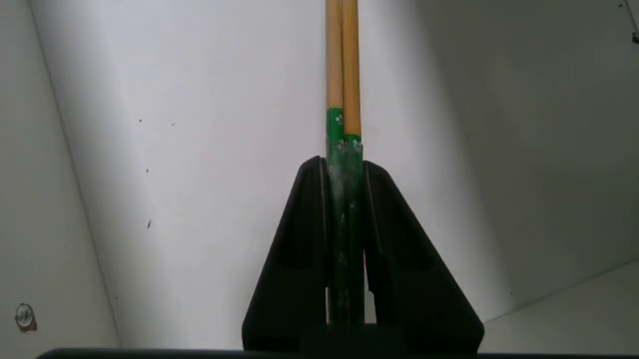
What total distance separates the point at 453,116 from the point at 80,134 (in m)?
0.23

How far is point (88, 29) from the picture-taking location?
0.19m

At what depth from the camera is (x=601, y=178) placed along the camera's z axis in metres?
0.23

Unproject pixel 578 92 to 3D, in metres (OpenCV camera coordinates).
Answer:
(0.187, -0.061, 0.233)

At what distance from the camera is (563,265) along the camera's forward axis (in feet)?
0.71

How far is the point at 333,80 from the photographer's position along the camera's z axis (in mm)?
136

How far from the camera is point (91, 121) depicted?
18.6 cm

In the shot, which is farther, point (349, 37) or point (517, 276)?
point (517, 276)

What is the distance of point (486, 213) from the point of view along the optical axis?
0.22 metres

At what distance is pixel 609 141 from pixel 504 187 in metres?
0.09

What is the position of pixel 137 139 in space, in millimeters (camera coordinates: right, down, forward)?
(-104, -22, 187)

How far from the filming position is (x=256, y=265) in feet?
0.62

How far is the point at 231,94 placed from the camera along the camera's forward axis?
0.654 ft

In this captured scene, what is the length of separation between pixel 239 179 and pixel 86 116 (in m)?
0.09

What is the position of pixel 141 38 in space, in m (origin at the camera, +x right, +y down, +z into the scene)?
(-0.105, -0.083, 0.194)

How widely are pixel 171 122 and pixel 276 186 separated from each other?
0.07 meters

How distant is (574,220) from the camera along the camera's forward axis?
0.22 meters

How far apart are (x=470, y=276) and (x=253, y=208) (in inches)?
5.70

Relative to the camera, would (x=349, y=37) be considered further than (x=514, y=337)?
No

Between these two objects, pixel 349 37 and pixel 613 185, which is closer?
pixel 349 37

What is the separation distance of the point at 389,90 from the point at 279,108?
76mm
